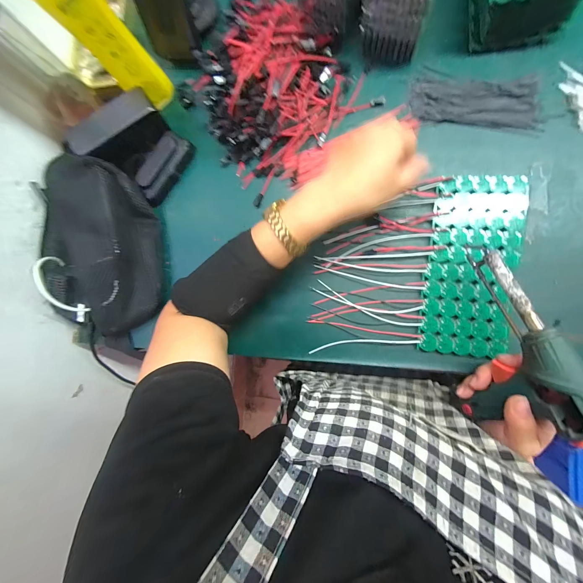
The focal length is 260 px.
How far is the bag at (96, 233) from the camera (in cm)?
36.6
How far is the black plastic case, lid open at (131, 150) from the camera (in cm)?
37.1
